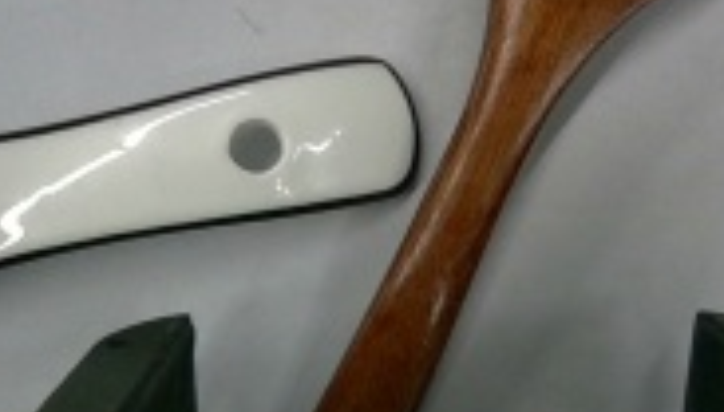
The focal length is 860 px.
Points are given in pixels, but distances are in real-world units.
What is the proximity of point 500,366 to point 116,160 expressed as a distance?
0.054 m

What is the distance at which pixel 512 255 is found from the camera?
110 millimetres

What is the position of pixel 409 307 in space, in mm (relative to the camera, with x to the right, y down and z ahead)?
(6, 12, 103)

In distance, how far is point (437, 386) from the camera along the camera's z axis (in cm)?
11.0

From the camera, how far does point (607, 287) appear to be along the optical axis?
10.9cm

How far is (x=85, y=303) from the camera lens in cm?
11.0

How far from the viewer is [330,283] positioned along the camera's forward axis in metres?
0.110

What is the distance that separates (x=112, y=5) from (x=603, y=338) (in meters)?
0.075

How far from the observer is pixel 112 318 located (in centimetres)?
11.0

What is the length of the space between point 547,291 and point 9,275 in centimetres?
6.9

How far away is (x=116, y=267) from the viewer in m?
0.110

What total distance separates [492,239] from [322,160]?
0.024m

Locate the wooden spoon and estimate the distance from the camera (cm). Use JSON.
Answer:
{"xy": [405, 314], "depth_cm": 10.3}

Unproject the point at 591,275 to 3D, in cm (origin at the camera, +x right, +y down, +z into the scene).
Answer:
(2.9, 0.9, 10.9)

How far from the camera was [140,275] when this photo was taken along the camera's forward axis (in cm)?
11.0
